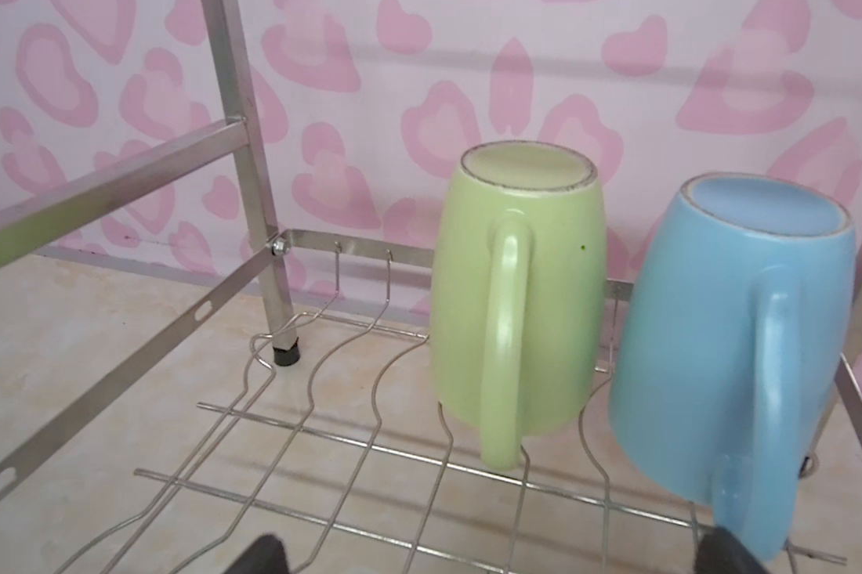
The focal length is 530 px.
> Which side of the green mug at x=519, y=252, left or right, should a spoon go if it must sit between the green mug at x=519, y=252 and the blue mug at x=734, y=333 in the picture?
right
> If the image were rotated 90 degrees clockwise, would the blue mug at x=734, y=333 be above or below the green mug at x=519, y=252?
below
